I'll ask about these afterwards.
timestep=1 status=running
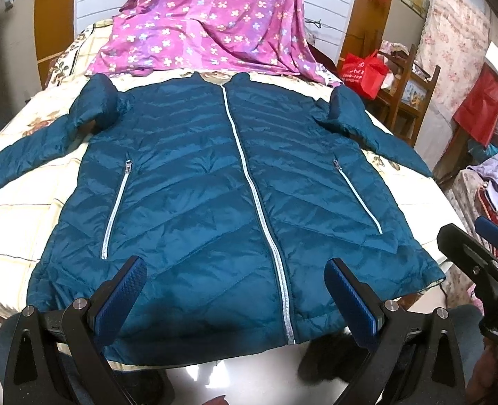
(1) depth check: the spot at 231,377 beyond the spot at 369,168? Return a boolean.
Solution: False
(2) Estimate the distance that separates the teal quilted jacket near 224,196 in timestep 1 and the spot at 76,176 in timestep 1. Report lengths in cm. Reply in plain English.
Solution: Straight-line distance, the teal quilted jacket near 224,196 in timestep 1 to the spot at 76,176 in timestep 1: 24.1 centimeters.
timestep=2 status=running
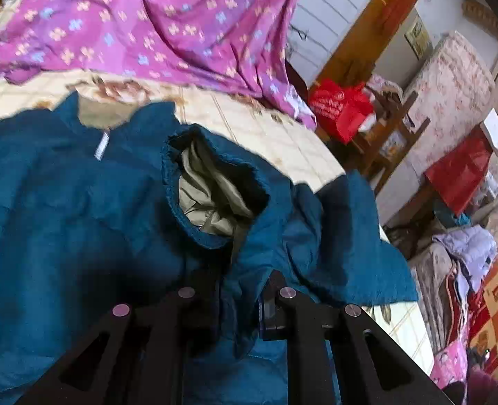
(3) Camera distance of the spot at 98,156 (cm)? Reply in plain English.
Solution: In camera coordinates, the spot at 98,156 has a depth of 18.9 centimeters.
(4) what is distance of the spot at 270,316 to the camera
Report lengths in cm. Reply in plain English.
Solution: The spot at 270,316 sits 6.9 centimeters from the camera.
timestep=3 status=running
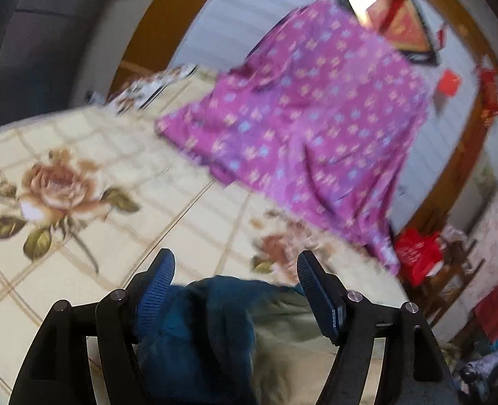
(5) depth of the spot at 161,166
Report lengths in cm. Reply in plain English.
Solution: The camera sees the spot at 161,166 at a depth of 48.0 centimeters.
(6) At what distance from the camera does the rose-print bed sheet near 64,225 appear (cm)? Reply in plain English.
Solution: Looking through the camera, the rose-print bed sheet near 64,225 is about 21.5 centimeters away.
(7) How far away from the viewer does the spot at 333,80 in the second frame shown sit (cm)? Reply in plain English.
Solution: The spot at 333,80 in the second frame shown sits 105.8 centimeters from the camera.
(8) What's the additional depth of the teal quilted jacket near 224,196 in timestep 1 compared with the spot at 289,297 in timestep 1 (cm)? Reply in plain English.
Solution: The range offset of the teal quilted jacket near 224,196 in timestep 1 beyond the spot at 289,297 in timestep 1 is 7.2 centimeters.
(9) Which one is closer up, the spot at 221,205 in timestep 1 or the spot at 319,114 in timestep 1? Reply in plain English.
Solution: Looking at the spot at 221,205 in timestep 1 and the spot at 319,114 in timestep 1, the camera sits closer to the spot at 221,205 in timestep 1.
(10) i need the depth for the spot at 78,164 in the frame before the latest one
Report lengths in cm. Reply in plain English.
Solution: Relative to the camera, the spot at 78,164 in the frame before the latest one sits at a depth of 14.7 centimeters.
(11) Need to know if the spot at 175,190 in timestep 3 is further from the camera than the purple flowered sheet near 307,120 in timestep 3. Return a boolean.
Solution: False
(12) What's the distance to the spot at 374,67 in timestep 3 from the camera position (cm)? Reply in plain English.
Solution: The depth at the spot at 374,67 in timestep 3 is 74.0 centimeters.
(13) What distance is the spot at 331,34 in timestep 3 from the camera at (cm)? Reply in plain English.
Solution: Judging by eye, the spot at 331,34 in timestep 3 is 70.2 centimeters from the camera.
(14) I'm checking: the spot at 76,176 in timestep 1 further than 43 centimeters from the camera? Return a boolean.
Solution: False
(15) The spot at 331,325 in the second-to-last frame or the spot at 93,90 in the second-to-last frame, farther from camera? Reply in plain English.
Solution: Checking the spot at 331,325 in the second-to-last frame against the spot at 93,90 in the second-to-last frame, the farther from the camera turns out to be the spot at 93,90 in the second-to-last frame.
